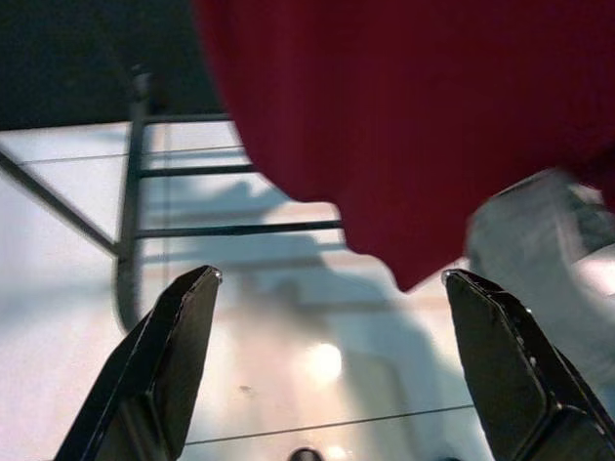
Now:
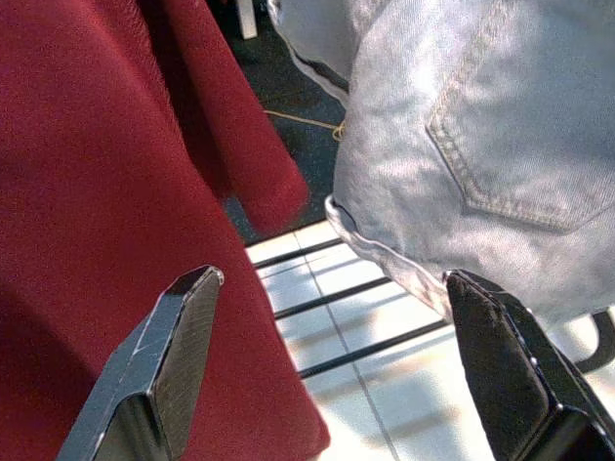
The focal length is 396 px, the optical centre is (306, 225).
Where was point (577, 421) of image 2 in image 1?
on the gripper
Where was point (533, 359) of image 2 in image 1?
on the gripper
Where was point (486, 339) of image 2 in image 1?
on the gripper
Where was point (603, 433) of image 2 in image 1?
on the gripper
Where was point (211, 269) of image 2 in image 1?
on the gripper
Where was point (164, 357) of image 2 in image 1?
on the gripper
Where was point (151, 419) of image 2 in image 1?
on the gripper
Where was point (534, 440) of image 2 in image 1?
on the gripper
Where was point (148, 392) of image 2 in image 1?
on the gripper
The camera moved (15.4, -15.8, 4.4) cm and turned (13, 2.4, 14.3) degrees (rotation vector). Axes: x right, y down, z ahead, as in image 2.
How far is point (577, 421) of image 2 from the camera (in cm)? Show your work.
In image 1: it moves with the camera, so can't triangulate
Depth by eye ≈ 6.2 cm
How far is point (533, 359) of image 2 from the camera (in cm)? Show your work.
In image 1: it moves with the camera, so can't triangulate
Depth by eye ≈ 7.1 cm
